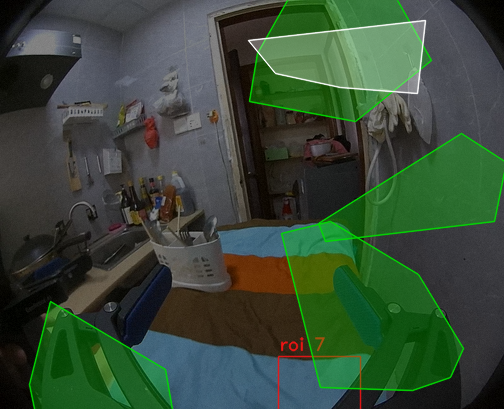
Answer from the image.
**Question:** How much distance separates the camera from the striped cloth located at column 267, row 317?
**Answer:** 31.3 centimeters

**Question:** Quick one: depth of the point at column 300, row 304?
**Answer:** 33.3 centimeters

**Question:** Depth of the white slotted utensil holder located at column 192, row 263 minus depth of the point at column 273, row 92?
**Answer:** -155.9 centimeters

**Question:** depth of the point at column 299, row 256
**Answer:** 50.7 centimeters

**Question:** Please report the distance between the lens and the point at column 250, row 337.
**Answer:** 27.4 centimeters

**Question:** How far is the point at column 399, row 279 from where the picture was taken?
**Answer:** 72.2 centimeters

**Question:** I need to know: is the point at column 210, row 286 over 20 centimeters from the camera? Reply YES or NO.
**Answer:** YES

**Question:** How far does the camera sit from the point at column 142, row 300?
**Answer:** 7.4 centimeters

